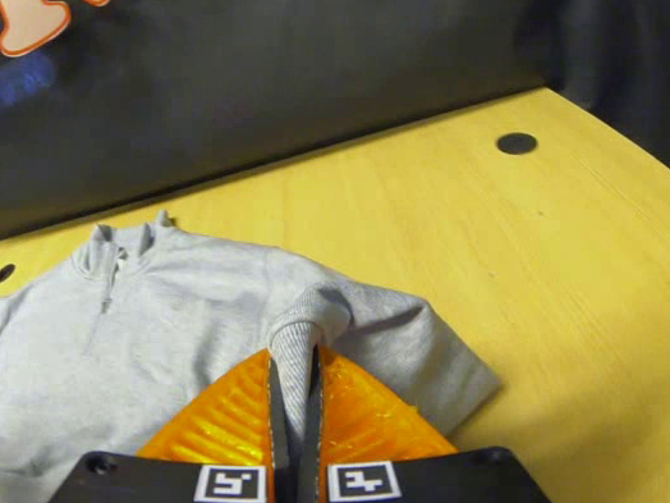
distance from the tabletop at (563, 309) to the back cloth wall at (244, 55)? 516 mm.
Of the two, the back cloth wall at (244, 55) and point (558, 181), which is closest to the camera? Point (558, 181).
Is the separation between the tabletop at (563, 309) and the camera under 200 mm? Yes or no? No.
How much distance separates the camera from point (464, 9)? 484 mm.
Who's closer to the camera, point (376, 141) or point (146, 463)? Point (146, 463).
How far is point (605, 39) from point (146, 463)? 828 mm.
